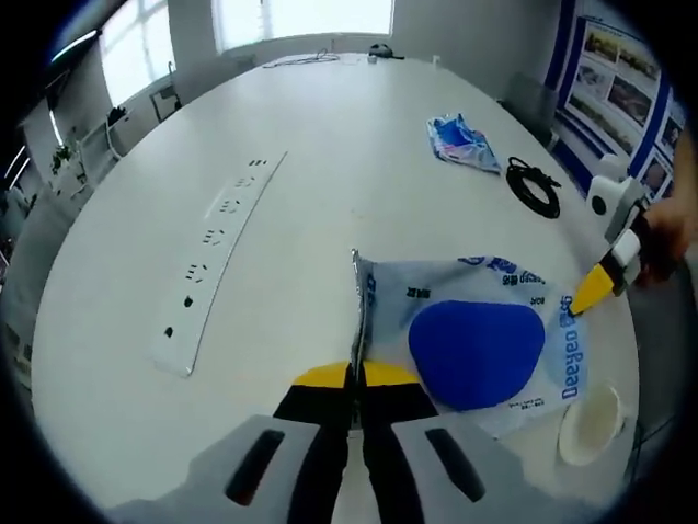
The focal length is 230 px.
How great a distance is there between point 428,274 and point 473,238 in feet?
0.255

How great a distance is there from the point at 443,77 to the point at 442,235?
1.017 meters

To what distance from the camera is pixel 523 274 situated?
0.550ft

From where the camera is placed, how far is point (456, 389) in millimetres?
115

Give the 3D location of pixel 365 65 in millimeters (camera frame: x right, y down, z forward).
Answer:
(65, -877, 749)

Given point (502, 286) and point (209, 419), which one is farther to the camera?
point (502, 286)

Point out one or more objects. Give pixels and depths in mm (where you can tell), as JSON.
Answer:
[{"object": "crumpled blue packet", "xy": [464, 141], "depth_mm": 272}, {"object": "coiled black cable", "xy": [534, 181]}, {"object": "long white power strip", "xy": [218, 257], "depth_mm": 191}, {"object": "white table", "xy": [328, 163], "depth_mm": 267}, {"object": "white paper cup", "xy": [591, 422]}]

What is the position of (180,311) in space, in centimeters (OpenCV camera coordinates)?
(-14.9, 4.4, 16.0)

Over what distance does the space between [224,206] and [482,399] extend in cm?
29.5

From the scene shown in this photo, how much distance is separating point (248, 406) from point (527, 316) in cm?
22.2

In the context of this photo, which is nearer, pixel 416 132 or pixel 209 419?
pixel 209 419

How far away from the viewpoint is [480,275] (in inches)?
6.92

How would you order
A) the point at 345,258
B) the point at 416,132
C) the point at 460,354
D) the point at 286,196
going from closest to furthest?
the point at 460,354 → the point at 345,258 → the point at 286,196 → the point at 416,132

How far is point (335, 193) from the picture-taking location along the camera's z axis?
0.235m

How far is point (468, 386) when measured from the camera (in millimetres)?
115

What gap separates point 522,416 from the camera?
0.105 meters

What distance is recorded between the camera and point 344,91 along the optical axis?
18.09 inches

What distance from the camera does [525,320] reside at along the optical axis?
0.139 meters
